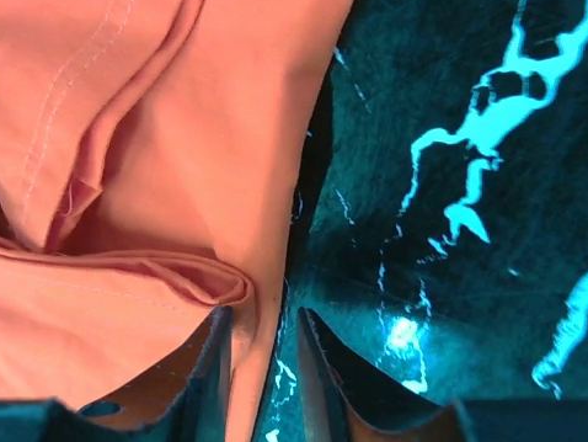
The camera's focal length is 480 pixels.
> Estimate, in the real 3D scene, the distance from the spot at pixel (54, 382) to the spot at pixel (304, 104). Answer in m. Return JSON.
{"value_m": 0.158}
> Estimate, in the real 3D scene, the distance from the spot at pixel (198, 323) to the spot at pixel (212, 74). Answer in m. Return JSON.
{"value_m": 0.081}
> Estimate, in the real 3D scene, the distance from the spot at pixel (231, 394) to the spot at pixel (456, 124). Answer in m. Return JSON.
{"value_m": 0.121}
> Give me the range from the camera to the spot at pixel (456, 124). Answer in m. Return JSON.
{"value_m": 0.127}
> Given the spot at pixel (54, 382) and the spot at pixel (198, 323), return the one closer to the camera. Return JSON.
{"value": "spot at pixel (198, 323)"}
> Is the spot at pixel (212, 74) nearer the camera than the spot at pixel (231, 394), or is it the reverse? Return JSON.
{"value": "spot at pixel (212, 74)"}
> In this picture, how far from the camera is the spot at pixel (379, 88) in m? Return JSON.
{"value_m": 0.131}
